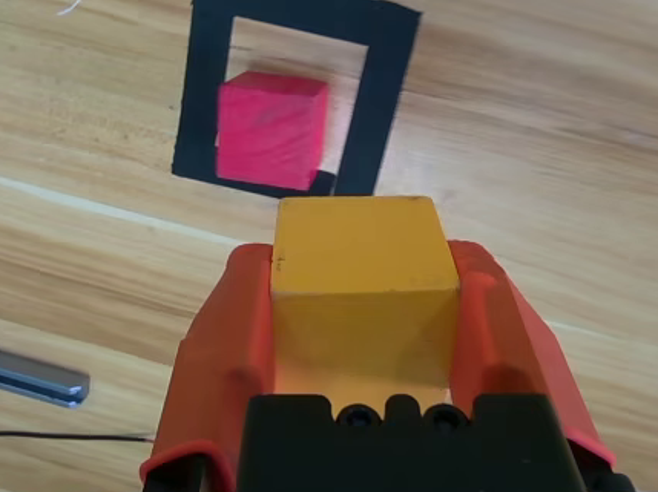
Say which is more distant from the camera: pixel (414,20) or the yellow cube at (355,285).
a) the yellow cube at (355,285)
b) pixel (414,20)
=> b
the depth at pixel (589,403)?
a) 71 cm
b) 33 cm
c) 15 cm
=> b
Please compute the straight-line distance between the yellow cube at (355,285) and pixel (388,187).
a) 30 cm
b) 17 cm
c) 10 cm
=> b
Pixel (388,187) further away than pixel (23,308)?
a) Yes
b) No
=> b
